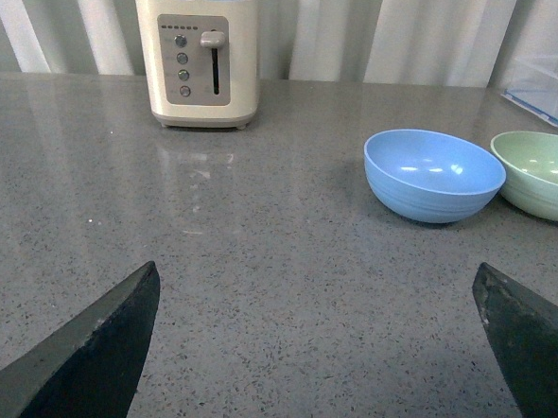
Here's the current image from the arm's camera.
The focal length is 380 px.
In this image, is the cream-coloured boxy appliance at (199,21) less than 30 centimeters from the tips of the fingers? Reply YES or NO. NO.
